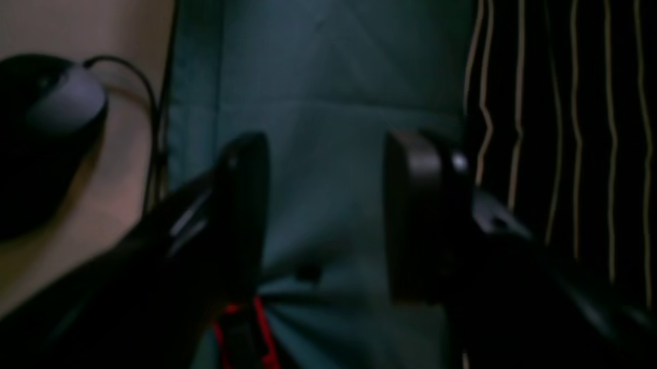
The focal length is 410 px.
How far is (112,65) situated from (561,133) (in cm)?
29.2

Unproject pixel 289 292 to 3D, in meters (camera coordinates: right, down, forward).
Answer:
(-0.023, 0.064, 0.238)

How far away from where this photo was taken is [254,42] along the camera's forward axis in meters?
0.26

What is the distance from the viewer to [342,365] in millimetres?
232

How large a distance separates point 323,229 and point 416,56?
0.13m

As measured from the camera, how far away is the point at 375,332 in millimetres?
239

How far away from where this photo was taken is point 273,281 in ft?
0.78

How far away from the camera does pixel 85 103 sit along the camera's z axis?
9.00 inches

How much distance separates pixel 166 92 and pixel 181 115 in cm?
2.0

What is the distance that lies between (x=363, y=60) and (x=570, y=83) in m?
0.15

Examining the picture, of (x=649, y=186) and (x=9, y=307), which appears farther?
(x=649, y=186)

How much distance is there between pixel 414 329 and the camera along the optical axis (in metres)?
0.24

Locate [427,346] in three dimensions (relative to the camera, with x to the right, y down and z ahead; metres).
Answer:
(0.060, 0.098, 0.241)

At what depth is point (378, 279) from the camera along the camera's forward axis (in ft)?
0.80

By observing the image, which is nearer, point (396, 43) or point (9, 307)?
point (9, 307)

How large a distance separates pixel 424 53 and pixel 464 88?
1.42 inches

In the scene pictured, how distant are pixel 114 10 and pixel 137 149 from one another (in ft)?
0.30

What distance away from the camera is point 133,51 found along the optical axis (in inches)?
10.00

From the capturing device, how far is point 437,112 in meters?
0.27

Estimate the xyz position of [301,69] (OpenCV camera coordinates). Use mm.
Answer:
(-17, -73, 262)
